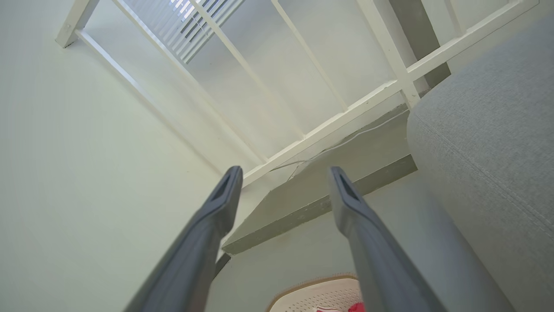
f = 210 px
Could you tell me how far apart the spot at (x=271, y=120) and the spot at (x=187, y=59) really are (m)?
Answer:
~0.458 metres
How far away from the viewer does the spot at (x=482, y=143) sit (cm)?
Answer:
~25.3 centimetres
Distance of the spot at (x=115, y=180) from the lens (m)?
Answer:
~0.806 metres
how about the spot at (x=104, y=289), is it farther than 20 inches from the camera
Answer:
Yes
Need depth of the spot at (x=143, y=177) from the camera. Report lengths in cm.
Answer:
~85.5 centimetres
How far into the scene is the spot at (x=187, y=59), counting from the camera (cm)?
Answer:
~89.5 centimetres
